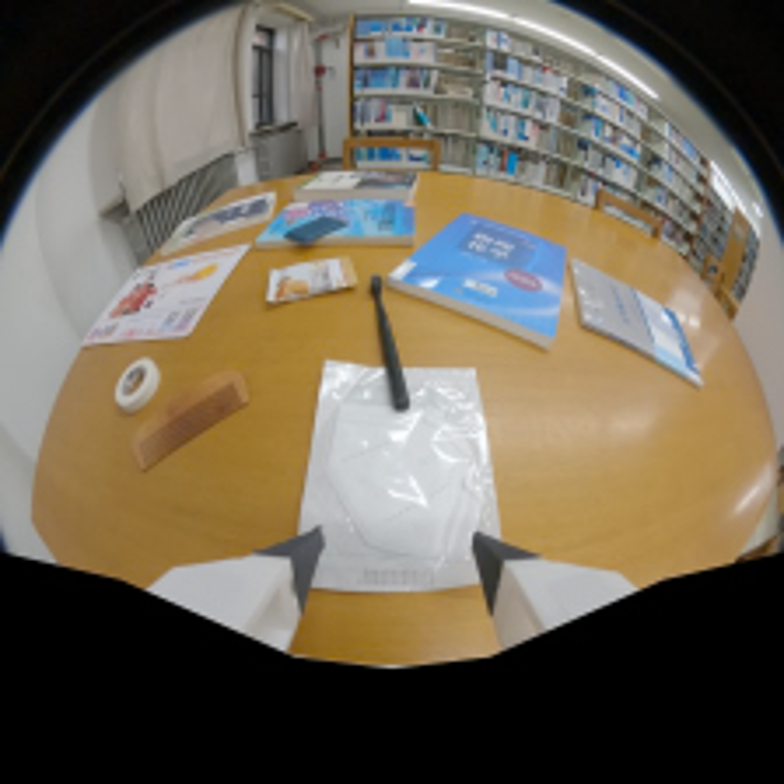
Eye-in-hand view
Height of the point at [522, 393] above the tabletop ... 0 cm
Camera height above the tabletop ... 22 cm
